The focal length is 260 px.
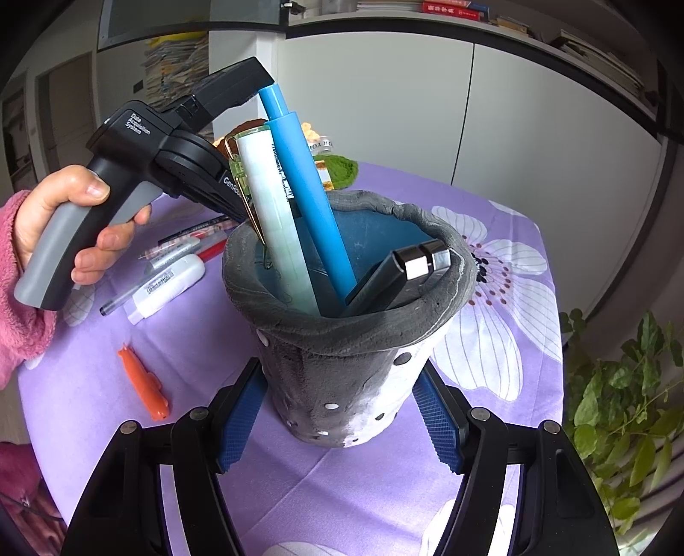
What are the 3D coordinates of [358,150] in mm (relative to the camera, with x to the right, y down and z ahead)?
(50, -368, 610)

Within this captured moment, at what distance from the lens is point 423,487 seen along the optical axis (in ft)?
0.321

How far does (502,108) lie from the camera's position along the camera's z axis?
37.4cm

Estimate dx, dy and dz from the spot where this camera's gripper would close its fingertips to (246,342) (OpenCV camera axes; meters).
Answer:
(-0.060, -0.005, 0.028)

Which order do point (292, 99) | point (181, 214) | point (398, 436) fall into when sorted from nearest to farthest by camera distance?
point (398, 436), point (181, 214), point (292, 99)

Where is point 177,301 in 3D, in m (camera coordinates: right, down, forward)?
(-0.127, 0.007, 0.179)

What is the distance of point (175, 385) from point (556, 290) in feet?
2.660

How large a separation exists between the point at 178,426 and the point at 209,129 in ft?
3.622

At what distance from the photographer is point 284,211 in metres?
0.071

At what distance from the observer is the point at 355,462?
10.9 centimetres

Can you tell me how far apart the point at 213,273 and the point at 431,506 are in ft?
0.730

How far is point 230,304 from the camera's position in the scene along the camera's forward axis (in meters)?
0.180

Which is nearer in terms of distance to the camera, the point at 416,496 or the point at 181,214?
the point at 416,496

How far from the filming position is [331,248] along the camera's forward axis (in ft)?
0.269

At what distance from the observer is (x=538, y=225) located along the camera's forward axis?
487 millimetres

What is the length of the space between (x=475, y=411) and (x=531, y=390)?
0.108 metres

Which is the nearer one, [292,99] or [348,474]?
[348,474]

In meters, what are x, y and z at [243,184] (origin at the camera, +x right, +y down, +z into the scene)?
(-0.028, -0.031, 0.068)

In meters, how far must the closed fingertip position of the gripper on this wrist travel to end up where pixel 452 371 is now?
0.072

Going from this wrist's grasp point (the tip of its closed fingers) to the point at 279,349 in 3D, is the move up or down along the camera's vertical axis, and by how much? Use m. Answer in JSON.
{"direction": "up", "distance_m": 0.024}

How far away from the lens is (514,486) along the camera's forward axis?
0.090m

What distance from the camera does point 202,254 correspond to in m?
0.213

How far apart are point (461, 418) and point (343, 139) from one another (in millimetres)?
695

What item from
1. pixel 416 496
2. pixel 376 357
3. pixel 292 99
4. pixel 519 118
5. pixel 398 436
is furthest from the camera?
pixel 292 99

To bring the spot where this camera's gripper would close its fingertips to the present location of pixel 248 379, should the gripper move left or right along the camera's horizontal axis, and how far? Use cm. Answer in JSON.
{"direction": "left", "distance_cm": 3.6}

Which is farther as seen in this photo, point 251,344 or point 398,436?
point 251,344

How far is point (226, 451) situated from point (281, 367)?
0.116ft
